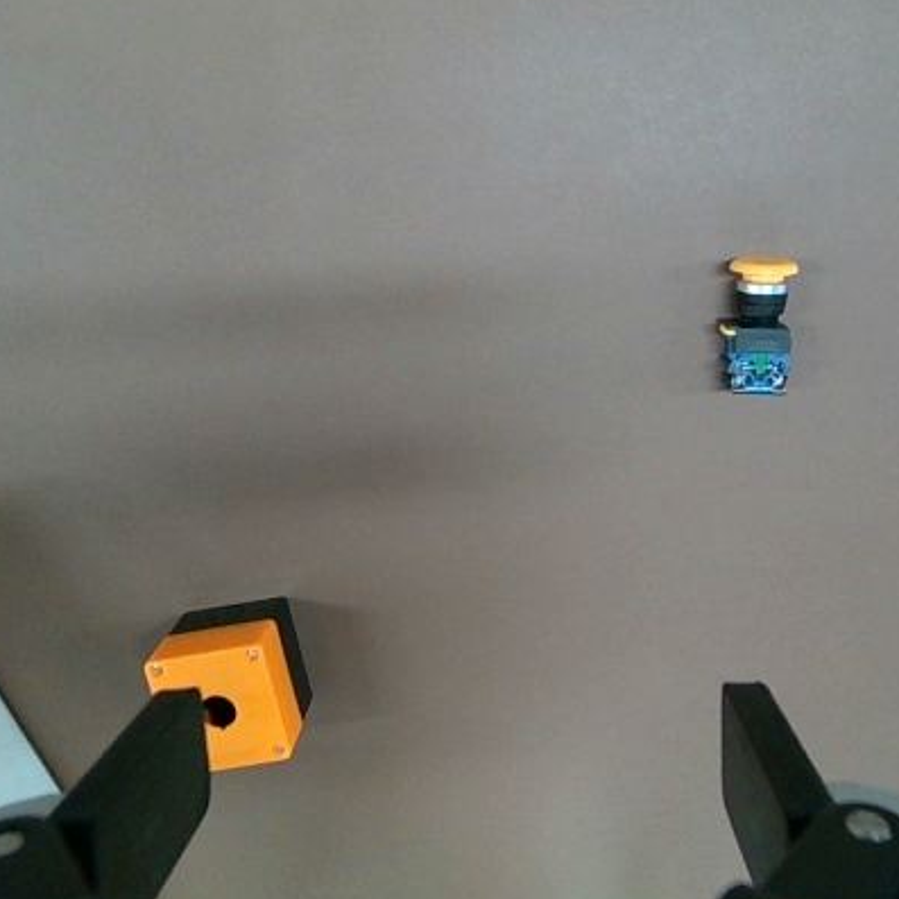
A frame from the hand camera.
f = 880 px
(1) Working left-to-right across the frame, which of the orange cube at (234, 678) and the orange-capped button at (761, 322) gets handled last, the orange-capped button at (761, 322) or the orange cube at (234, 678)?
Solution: the orange-capped button
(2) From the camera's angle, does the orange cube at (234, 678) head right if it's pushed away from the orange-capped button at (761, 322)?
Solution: no
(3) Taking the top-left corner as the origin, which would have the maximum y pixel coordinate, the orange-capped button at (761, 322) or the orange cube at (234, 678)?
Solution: the orange cube
